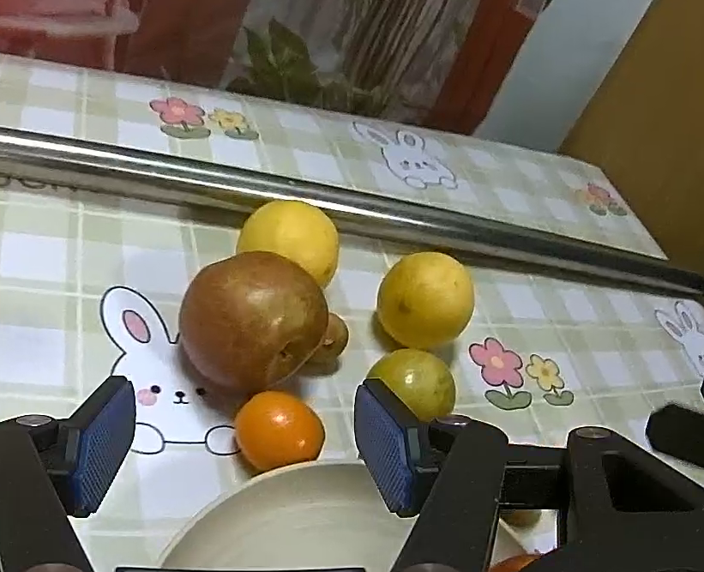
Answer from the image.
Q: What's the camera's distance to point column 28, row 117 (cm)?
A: 35.9 cm
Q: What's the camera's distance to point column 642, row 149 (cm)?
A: 69.0 cm
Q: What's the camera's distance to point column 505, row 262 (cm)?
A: 46.9 cm
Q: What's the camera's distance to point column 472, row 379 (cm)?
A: 36.8 cm
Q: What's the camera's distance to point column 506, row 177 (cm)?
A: 57.9 cm
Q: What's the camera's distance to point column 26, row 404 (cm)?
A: 23.7 cm
